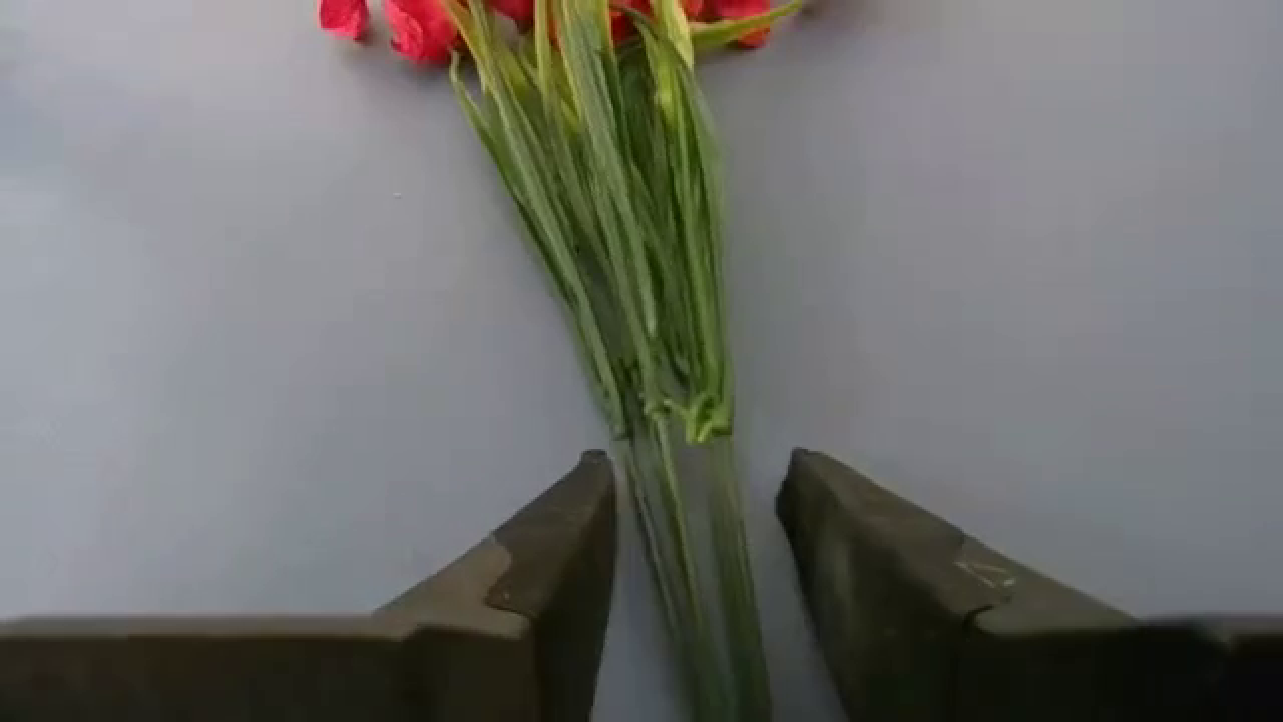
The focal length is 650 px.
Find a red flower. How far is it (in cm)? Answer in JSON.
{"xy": [425, 33], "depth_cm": 15.1}
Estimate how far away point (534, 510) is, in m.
0.082
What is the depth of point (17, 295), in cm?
13.3
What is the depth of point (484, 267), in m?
0.124
